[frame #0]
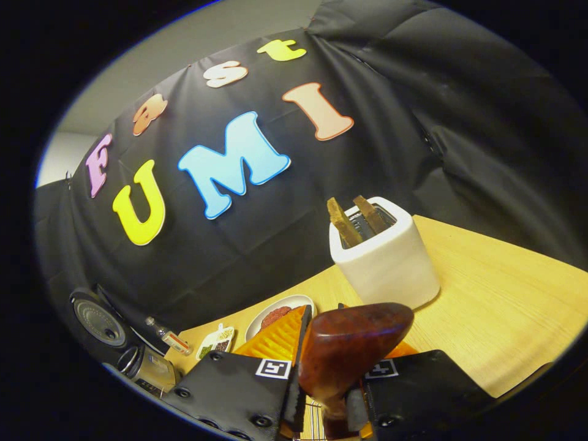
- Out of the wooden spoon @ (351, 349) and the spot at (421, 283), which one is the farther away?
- The spot at (421, 283).
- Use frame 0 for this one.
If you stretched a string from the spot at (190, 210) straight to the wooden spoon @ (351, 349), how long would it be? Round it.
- ~27 inches.
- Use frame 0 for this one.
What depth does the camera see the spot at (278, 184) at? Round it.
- ~24 inches.
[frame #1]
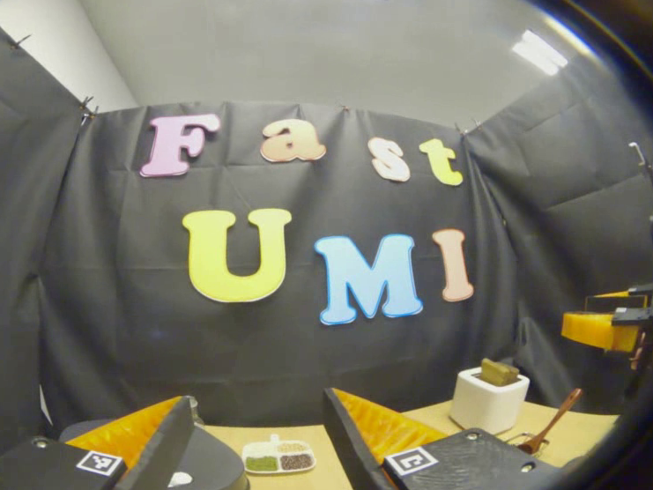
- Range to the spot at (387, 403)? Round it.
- ~33 inches.
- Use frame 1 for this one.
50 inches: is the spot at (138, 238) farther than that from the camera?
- Nope.
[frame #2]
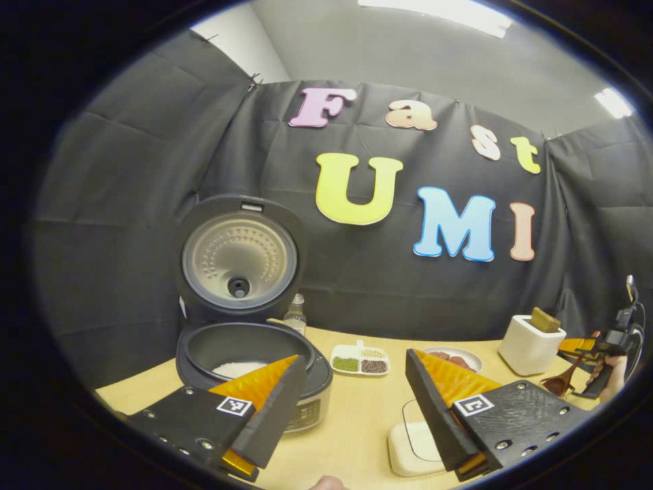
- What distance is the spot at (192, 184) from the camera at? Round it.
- ~33 inches.
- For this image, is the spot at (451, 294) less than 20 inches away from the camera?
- Nope.
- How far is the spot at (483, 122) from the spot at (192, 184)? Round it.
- ~54 inches.
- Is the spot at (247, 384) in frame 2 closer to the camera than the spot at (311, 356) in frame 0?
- Nope.
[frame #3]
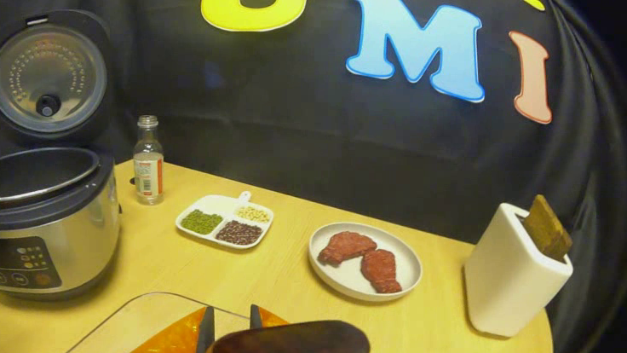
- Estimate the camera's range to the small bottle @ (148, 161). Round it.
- ~18 inches.
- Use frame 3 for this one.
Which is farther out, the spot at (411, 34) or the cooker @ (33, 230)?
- The spot at (411, 34).
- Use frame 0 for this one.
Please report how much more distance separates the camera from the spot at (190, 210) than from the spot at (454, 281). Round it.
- ~16 inches.
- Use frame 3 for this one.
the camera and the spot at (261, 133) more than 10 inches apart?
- Yep.
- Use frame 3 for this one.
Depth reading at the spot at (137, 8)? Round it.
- ~21 inches.
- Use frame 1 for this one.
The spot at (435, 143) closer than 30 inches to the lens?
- Nope.
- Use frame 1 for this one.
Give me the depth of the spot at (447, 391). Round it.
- ~34 inches.
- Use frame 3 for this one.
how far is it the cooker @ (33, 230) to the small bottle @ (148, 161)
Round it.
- ~13 inches.
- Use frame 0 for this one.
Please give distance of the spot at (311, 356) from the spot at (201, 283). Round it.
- ~28 inches.
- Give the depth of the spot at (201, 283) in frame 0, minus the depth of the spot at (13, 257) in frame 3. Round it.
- 20 inches.
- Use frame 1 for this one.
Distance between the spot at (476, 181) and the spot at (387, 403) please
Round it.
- ~37 inches.
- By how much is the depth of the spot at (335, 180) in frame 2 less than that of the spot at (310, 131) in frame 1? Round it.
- 5 inches.
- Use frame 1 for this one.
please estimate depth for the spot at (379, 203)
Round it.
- ~37 inches.
